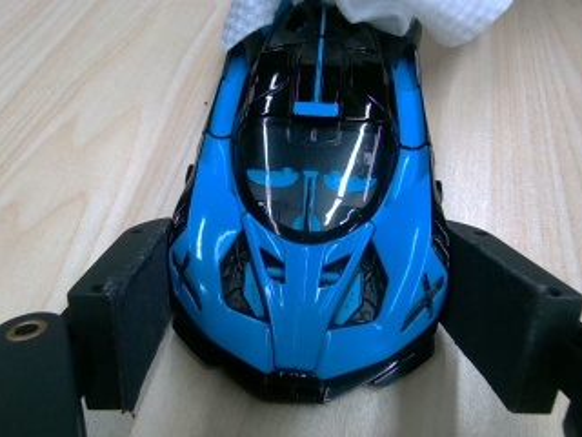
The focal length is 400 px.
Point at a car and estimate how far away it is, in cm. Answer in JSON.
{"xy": [308, 241], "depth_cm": 8.2}
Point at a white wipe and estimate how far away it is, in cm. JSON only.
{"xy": [455, 19], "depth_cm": 11.5}
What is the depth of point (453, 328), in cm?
8.3
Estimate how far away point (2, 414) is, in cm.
4.3
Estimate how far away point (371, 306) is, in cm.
7.7
